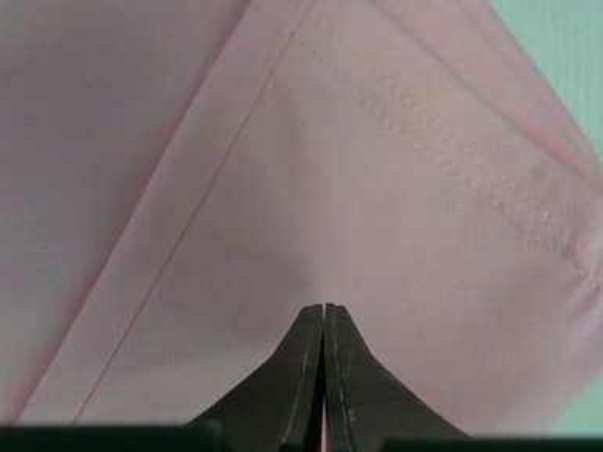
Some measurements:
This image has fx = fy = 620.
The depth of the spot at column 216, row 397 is 0.163 m.
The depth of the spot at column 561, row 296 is 0.176 m.
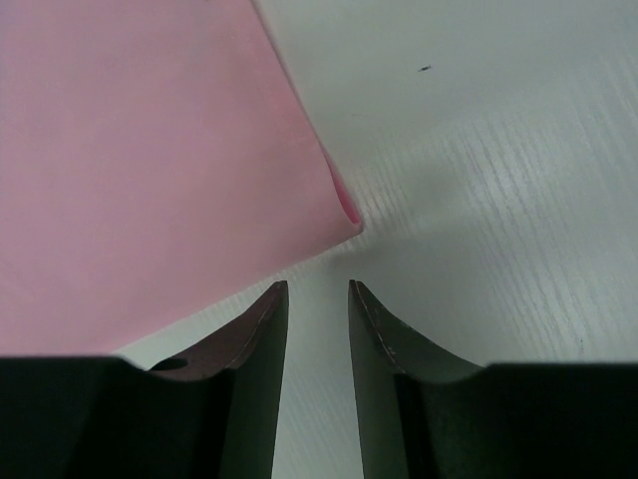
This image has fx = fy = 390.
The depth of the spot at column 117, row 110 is 0.215 m.
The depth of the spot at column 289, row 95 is 0.189 m.
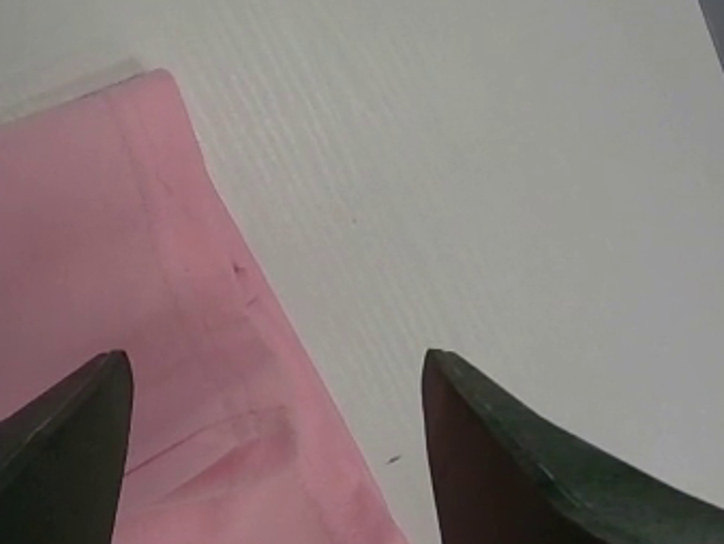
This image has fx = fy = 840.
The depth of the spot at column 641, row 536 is 0.073 m.
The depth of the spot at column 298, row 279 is 0.264 m.
